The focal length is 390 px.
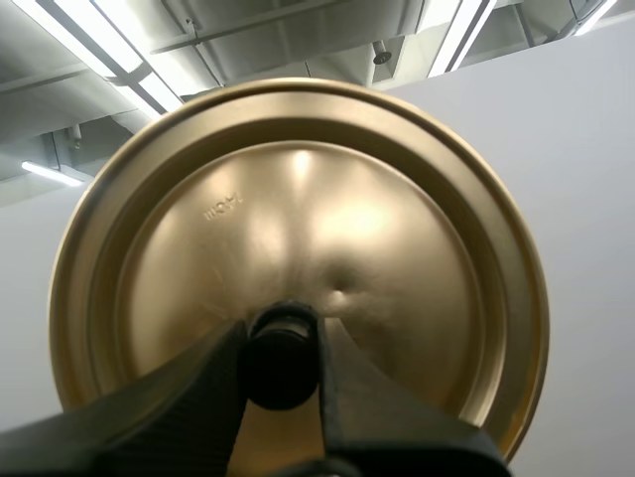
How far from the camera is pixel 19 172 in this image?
3.10 metres

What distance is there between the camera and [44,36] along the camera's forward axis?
5.955 feet

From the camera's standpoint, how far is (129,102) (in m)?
2.42

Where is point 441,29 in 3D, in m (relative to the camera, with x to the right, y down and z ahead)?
(0.876, -1.568, 2.882)

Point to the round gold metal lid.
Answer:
[299,220]

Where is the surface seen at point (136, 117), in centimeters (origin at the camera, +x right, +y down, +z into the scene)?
(-140.8, -89.7, 286.8)

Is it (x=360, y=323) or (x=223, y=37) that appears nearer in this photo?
(x=360, y=323)

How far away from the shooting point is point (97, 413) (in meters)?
0.07

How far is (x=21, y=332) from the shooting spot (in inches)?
16.37

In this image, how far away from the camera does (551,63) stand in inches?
16.81

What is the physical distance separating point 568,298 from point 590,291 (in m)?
0.02

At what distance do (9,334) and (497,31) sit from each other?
173.31 inches

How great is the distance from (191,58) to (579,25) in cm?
332.9

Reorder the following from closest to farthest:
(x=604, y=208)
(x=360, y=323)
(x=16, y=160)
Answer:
1. (x=360, y=323)
2. (x=604, y=208)
3. (x=16, y=160)

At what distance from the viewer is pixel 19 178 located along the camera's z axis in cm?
323.2

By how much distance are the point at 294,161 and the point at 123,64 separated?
2.17 meters

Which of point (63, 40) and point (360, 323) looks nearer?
point (360, 323)

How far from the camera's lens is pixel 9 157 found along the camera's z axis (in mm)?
2852
